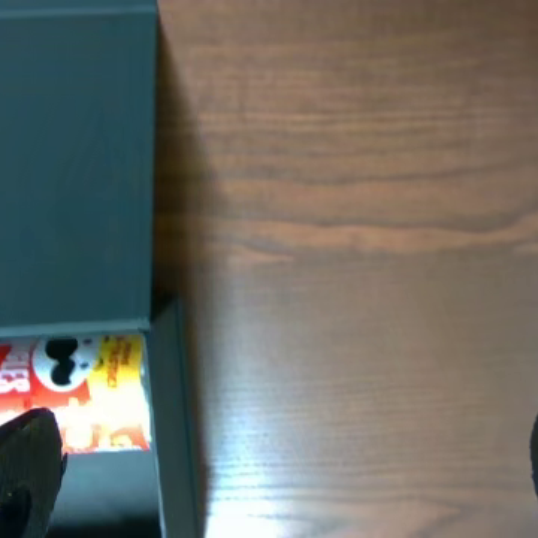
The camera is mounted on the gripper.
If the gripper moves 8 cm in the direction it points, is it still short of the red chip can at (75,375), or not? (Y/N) Y
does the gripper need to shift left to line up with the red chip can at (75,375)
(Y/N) Y
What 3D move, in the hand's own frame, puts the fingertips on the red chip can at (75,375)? left by 10.4 cm / down by 7.4 cm / forward by 11.8 cm
